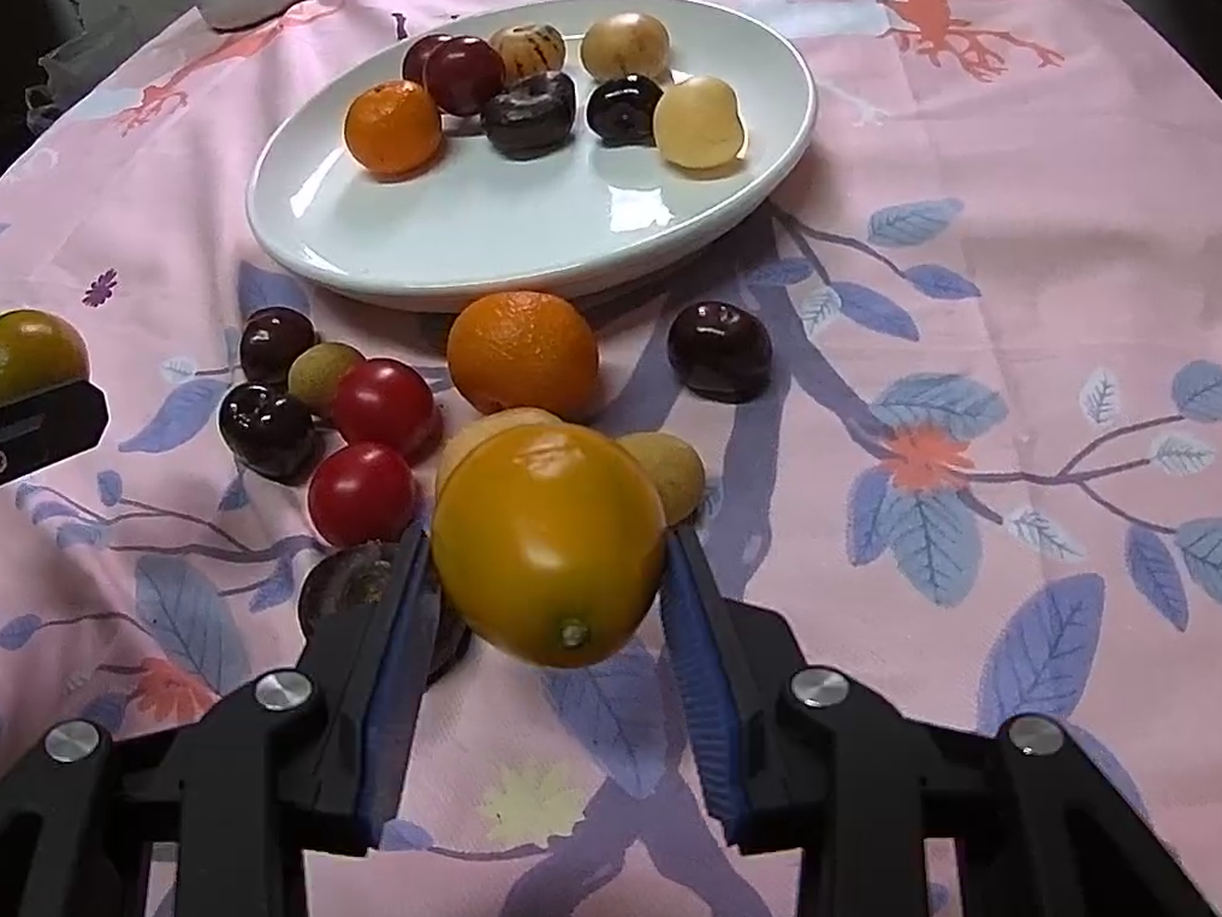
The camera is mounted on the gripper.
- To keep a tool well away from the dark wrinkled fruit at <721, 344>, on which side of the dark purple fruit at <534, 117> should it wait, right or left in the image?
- left
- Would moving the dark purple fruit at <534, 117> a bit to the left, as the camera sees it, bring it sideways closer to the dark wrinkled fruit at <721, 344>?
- no
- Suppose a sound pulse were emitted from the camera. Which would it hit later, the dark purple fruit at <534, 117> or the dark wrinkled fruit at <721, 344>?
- the dark purple fruit
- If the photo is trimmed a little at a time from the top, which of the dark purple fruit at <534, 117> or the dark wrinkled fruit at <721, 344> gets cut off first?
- the dark purple fruit
